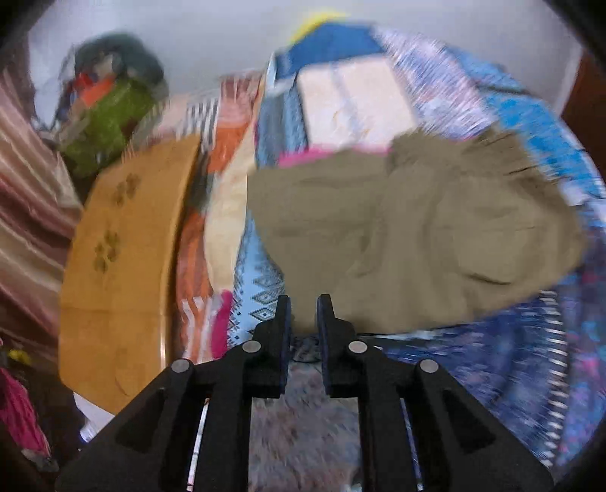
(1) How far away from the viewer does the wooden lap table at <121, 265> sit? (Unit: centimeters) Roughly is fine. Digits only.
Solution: 27
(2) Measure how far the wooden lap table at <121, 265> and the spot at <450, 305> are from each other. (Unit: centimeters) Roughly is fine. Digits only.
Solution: 41
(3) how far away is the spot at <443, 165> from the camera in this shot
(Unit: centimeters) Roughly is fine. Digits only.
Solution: 19
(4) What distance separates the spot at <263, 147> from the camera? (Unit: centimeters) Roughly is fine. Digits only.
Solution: 29
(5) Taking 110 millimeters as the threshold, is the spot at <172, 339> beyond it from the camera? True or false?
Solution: true
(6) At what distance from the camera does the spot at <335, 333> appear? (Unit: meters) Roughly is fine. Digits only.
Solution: 0.09
